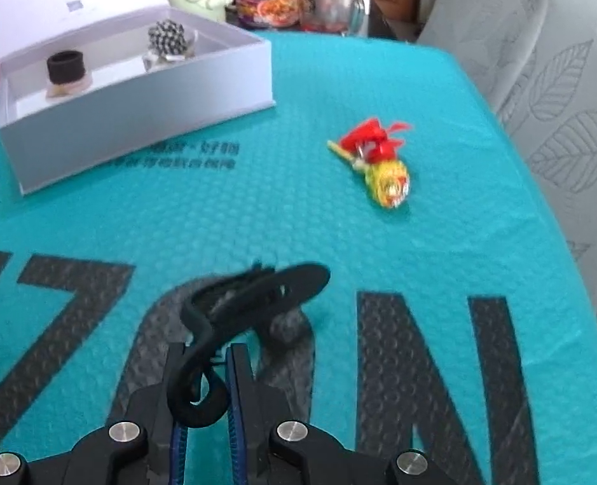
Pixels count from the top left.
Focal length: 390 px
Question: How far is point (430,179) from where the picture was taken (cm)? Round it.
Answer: about 26 cm

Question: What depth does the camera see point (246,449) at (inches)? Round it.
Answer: about 3 in

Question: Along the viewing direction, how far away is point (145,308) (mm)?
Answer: about 174 mm

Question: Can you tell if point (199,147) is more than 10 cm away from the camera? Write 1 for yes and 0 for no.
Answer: 1

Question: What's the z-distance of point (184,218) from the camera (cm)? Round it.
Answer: about 22 cm

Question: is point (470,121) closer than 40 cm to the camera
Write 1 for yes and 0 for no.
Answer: 1

